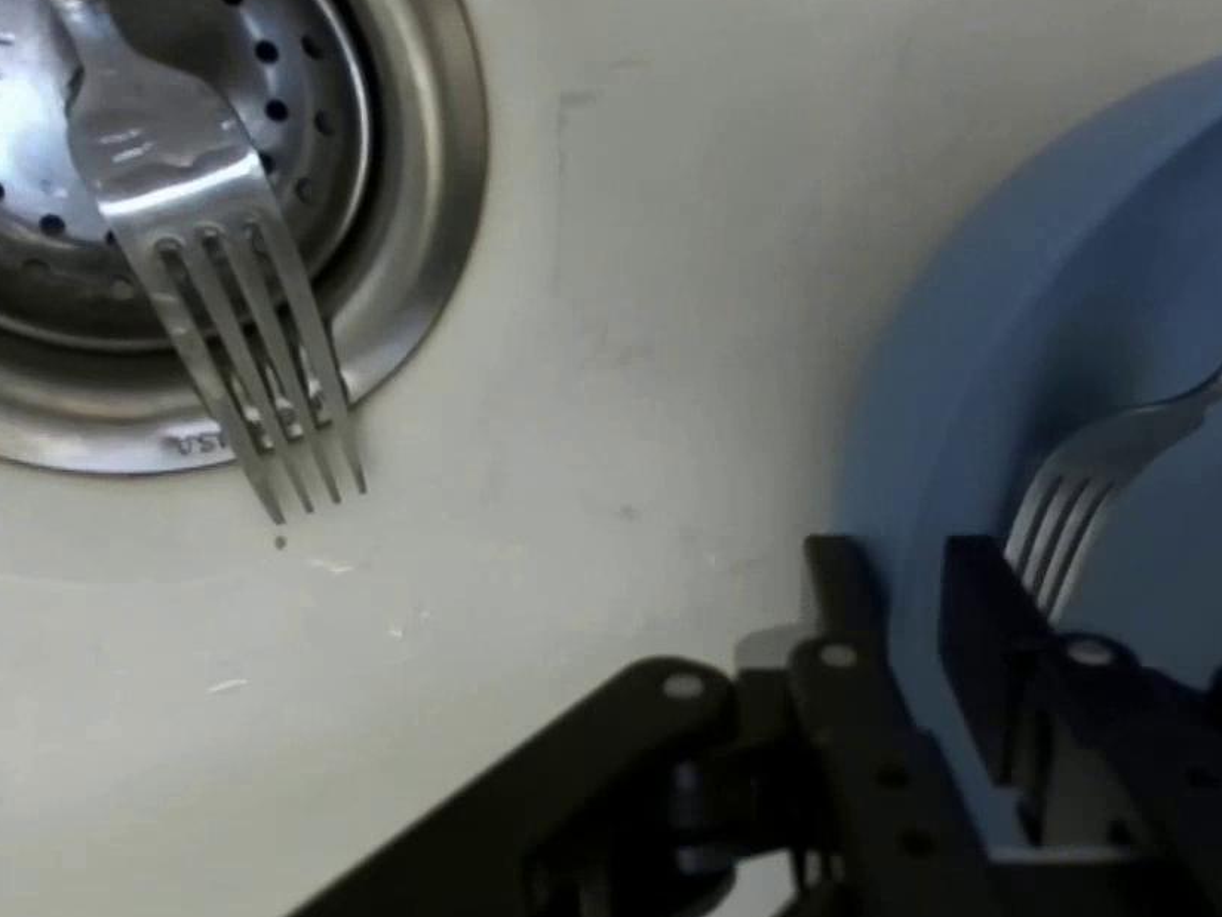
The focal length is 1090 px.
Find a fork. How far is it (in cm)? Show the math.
Position in the image: (165, 155)
Endpoints: (125, 253), (266, 176)
Size in the image = √((266 − 125)² + (253 − 176)²) = 161 px
True size ≈ 2.5 cm
Distance from the camera = focal length × true size ÷ size in the image = 1090 × 2.5 ÷ 161 = 16.9 cm
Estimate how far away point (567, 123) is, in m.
0.189
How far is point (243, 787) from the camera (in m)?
0.211
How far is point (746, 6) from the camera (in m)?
0.191
